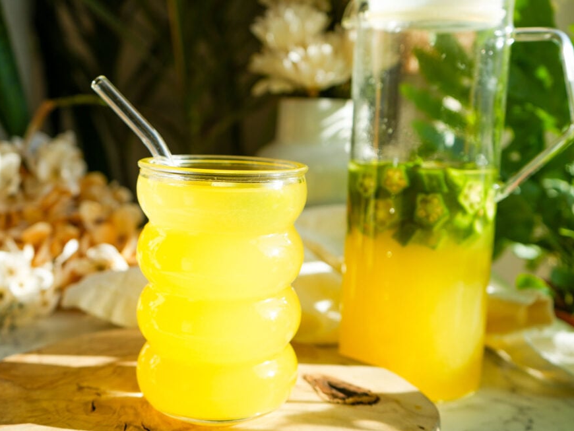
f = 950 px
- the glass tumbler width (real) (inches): 2.6
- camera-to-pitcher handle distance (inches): 19.3
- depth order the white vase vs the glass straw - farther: white vase
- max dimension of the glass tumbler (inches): 4.7
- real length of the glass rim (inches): 3.1
